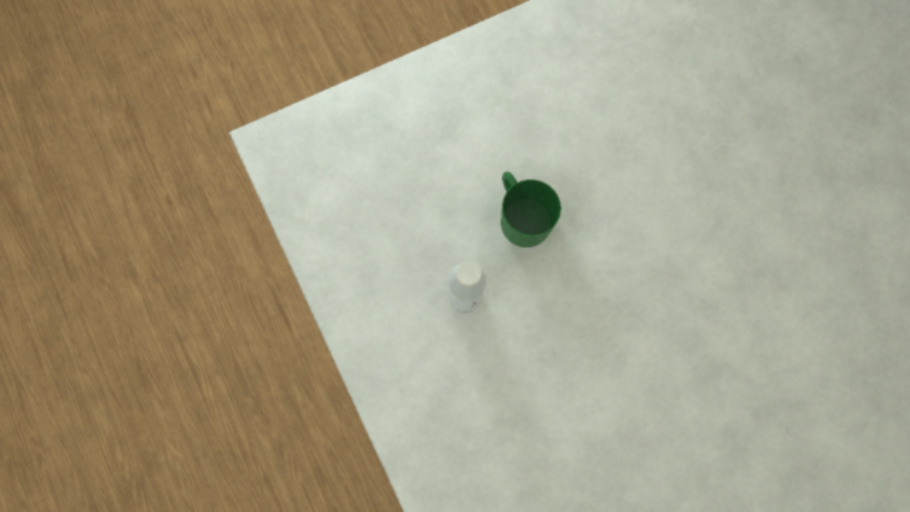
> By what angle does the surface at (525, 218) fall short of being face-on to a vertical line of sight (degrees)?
0
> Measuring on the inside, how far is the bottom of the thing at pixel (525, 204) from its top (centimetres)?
7
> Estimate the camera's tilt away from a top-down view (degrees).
14
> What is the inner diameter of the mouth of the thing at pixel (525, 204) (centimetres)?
7
